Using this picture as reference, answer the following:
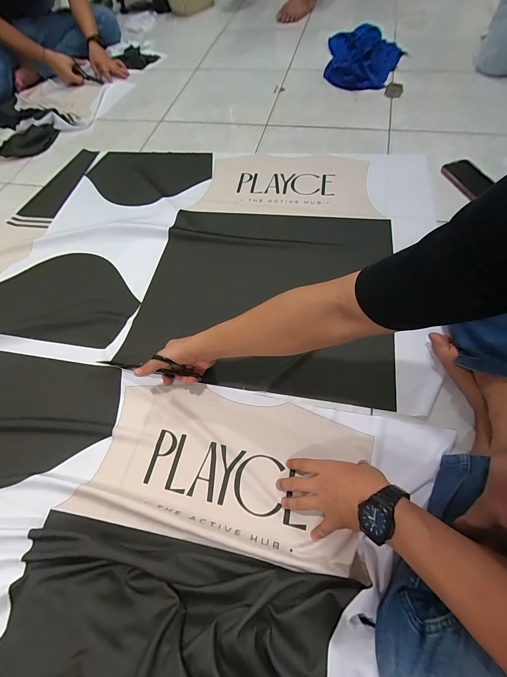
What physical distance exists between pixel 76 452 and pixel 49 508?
0.293 feet

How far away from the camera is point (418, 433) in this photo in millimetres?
481

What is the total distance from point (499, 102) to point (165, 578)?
1465 millimetres

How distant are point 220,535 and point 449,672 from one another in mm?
284

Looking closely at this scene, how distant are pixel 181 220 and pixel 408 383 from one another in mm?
675

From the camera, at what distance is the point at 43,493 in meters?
0.49

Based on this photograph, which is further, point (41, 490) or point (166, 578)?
point (41, 490)

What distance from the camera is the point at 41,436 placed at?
52.8 cm

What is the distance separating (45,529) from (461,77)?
1691 millimetres

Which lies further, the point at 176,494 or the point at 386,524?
the point at 176,494

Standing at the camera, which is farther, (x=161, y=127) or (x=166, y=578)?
(x=161, y=127)

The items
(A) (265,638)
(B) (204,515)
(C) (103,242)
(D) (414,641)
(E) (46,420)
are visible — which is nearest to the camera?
(D) (414,641)

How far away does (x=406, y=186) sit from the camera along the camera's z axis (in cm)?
85.2

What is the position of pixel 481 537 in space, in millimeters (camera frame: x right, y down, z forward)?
(265, 231, 331)

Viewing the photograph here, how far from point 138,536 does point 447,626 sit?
406 millimetres

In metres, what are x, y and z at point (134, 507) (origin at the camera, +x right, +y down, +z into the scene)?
(-0.191, 0.270, 0.456)

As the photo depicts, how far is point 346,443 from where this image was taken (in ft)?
1.60

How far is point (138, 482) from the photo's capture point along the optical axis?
0.48m

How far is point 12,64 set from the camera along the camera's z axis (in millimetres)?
1261

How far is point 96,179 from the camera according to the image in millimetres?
897

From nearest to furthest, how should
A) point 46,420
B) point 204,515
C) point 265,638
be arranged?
point 265,638 < point 204,515 < point 46,420

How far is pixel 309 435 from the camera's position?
499mm

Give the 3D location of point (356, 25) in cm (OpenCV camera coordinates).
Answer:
(42.5, -128.6, 117.1)
